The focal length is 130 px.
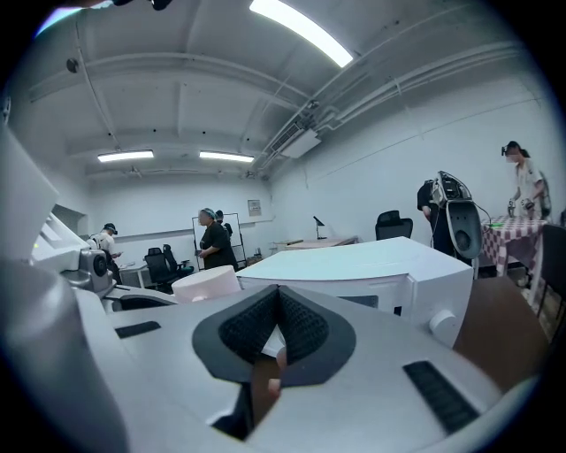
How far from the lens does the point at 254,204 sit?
437.3 centimetres

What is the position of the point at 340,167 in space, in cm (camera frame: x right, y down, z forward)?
(120.9, -111.3, 246.5)

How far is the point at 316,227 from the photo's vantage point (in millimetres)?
3204

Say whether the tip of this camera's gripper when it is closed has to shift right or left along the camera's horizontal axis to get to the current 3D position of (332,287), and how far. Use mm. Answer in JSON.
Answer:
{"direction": "right", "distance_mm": 87}

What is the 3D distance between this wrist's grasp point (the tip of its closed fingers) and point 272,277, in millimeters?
151

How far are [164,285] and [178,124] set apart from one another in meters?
3.591

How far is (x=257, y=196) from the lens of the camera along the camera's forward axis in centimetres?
448.7

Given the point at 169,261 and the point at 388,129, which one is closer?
the point at 388,129

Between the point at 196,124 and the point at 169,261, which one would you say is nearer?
the point at 196,124

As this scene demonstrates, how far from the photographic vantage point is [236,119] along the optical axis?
233.0 centimetres

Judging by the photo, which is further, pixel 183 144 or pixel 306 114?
pixel 183 144

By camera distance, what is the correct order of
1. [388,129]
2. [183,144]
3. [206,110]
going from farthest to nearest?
[183,144]
[206,110]
[388,129]

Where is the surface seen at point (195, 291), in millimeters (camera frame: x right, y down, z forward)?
(-91, 73, 118)

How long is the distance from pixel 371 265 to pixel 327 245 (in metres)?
1.858

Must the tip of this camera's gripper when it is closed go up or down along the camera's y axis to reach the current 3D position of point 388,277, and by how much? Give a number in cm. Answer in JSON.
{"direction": "down", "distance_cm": 2.4}

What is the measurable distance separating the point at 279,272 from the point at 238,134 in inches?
136.67

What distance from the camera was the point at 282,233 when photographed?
4.367 meters

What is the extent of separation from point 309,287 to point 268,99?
273.7 centimetres

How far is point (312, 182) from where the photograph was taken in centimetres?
313.3

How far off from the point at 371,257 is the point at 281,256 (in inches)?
11.07

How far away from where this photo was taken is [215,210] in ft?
12.188

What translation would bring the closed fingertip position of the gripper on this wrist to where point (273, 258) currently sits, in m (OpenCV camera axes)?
(-0.017, 0.064, 0.318)

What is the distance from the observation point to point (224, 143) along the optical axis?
2.953 meters

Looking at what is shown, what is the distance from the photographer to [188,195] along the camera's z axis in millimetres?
3363

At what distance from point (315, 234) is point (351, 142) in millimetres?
2181

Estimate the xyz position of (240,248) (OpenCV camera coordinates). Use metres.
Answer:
(-1.139, 0.724, 3.669)

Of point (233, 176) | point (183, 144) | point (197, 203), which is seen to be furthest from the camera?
point (233, 176)
